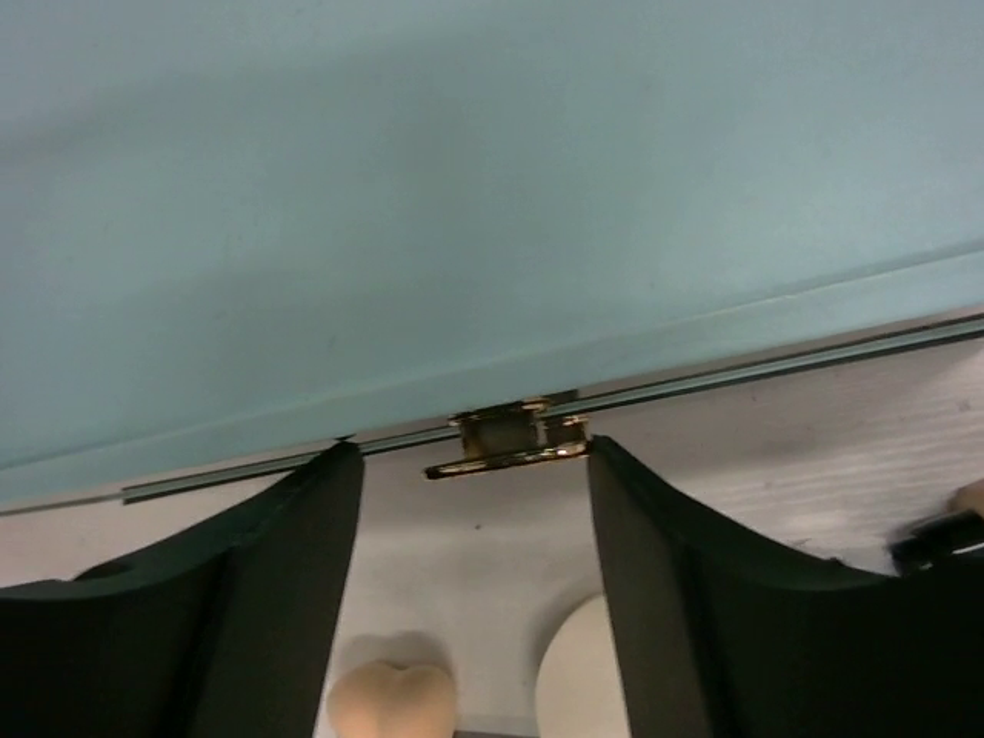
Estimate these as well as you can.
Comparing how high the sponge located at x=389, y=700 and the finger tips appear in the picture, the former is lower.
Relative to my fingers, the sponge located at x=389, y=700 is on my left.
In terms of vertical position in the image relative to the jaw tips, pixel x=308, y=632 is further down.
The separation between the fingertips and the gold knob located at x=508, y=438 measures 1.4 cm.
